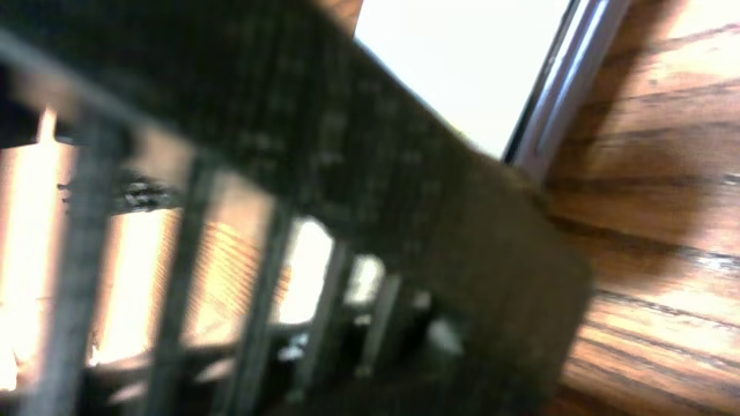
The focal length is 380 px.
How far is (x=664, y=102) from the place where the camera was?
0.209ft

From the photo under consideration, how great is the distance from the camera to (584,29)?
72 mm

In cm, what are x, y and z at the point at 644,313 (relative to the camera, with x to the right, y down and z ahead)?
(5.0, 1.9, 6.7)

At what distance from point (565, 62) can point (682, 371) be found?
0.060 meters

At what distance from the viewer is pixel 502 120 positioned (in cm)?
8.6

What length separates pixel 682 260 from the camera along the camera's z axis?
0.205ft

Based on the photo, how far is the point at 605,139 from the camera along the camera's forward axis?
0.232 ft

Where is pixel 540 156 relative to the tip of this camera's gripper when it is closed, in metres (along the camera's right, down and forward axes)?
(0.037, -0.045, -0.015)

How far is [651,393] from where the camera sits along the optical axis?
66mm

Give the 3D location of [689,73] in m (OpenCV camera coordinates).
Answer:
(0.053, -0.022, 0.061)

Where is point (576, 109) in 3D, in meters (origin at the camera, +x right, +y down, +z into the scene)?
(0.042, -0.019, 0.074)

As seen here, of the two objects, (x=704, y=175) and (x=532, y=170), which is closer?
(x=704, y=175)

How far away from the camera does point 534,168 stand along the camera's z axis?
8.1 cm

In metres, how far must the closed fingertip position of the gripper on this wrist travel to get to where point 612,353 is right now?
0.053

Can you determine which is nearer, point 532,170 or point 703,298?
point 703,298

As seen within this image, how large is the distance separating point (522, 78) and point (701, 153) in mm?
35

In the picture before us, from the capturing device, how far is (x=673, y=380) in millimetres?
64

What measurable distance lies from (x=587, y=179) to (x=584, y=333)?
0.100 feet

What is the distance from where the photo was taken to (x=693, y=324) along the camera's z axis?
6.2 centimetres

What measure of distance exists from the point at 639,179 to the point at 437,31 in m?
0.060
